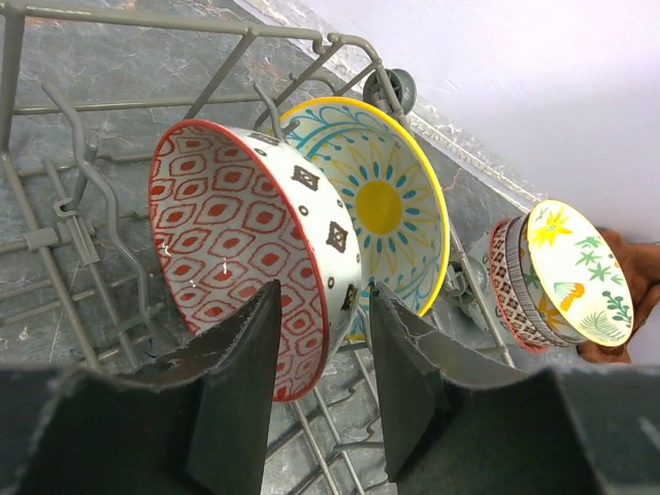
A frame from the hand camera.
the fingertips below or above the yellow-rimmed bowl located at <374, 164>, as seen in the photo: below
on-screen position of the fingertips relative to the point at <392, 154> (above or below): below
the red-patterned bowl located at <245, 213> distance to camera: 20.8 centimetres
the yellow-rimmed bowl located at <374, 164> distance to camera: 22.8 centimetres
